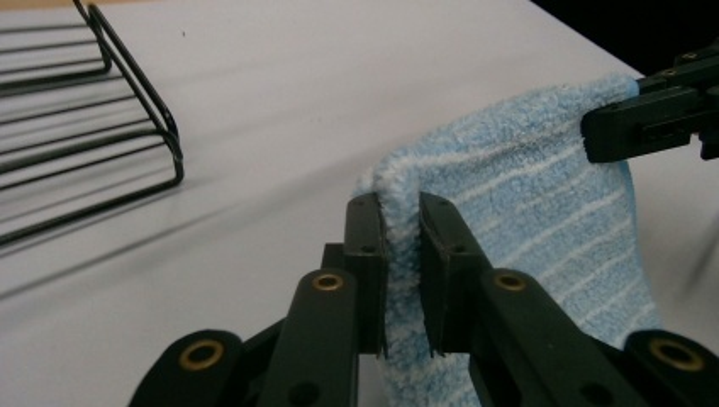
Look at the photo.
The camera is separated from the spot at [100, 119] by 21 centimetres.
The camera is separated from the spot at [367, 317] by 8 centimetres.
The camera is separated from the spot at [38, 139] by 19 centimetres.
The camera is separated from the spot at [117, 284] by 16 centimetres.
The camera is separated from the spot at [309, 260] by 19 centimetres.
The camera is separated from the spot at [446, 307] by 8 centimetres.
